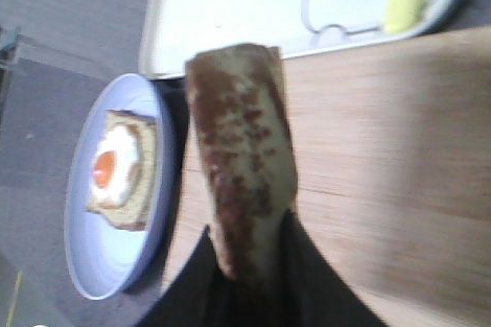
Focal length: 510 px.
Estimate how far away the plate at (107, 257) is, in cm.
48.5
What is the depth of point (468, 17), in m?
0.26
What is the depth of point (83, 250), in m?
0.56
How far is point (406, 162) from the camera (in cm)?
25.4
